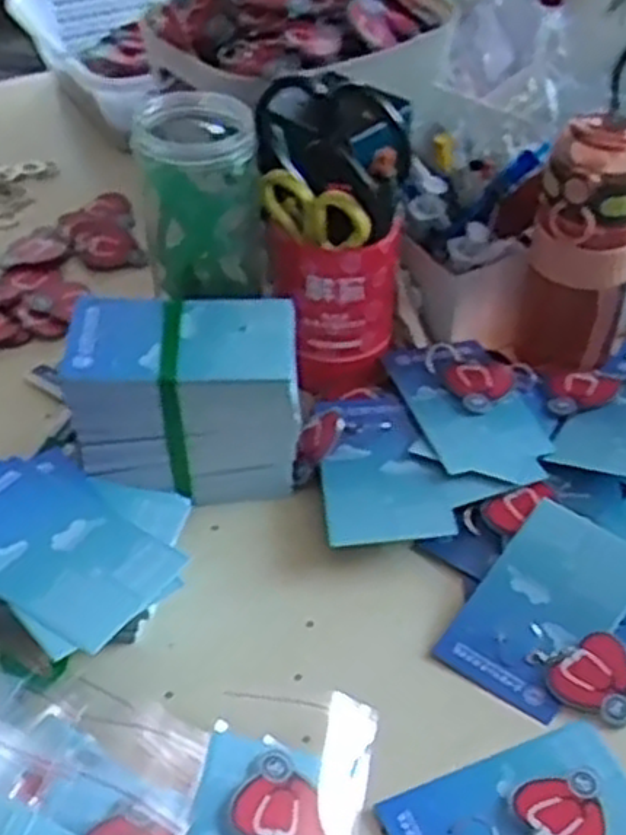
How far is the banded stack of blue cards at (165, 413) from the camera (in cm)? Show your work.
Edges: (62, 399), (299, 399)
Actual size ≈ 15.2 cm
Size in pixels = 299 − 62 = 237 px
Focal length ≈ 960 px
Distance from the camera = focal length × actual size ÷ size in pixels = 960 × 15.2 ÷ 237 = 61.6 cm
